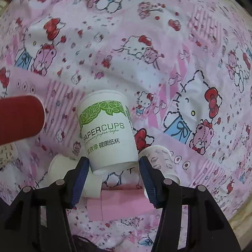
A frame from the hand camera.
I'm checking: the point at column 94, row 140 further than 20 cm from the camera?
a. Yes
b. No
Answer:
b
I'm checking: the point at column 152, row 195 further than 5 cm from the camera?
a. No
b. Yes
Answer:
b
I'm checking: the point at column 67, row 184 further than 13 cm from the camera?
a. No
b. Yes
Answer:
a
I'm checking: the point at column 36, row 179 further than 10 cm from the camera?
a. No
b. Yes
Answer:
b
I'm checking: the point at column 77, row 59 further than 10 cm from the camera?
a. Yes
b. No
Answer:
a
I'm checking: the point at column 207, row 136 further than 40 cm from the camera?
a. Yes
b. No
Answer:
b
